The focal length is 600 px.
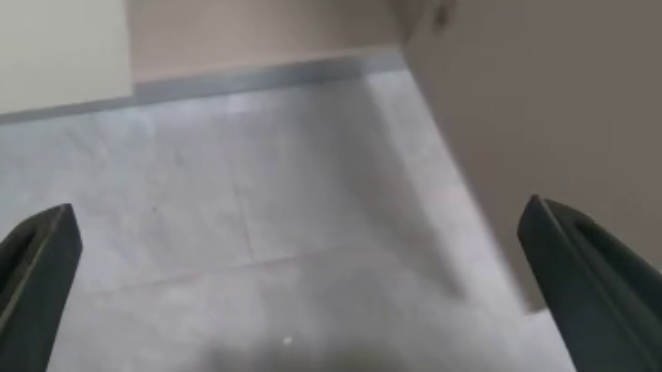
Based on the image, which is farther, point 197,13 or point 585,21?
point 197,13

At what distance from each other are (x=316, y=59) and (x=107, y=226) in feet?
1.18

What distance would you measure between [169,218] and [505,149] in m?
0.44

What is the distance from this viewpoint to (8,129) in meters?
0.73

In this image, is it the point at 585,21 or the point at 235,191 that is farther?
the point at 235,191

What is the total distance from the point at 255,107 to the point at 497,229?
375 millimetres

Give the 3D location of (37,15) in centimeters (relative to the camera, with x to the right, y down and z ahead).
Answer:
(-25.8, -15.0, 51.0)

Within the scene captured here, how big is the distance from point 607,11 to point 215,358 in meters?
0.57

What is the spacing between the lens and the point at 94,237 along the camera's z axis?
721mm

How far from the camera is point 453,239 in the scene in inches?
34.58

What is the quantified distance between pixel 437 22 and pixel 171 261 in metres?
0.47

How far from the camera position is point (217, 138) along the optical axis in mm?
808

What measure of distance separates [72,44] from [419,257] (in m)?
0.53

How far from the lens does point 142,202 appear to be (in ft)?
2.48

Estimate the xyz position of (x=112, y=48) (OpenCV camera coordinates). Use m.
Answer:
(-0.218, -0.137, 0.586)

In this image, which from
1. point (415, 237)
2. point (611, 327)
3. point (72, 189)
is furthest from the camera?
point (415, 237)

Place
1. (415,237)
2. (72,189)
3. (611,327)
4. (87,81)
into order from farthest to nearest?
(415,237) > (72,189) > (87,81) > (611,327)

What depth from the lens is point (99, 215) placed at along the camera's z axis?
736mm

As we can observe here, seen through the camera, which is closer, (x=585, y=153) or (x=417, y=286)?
(x=585, y=153)

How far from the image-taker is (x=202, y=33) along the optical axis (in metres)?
0.76

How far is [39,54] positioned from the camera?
555mm

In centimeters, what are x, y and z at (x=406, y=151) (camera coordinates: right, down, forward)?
(10.5, -4.9, 89.8)

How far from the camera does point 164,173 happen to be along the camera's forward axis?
0.78m
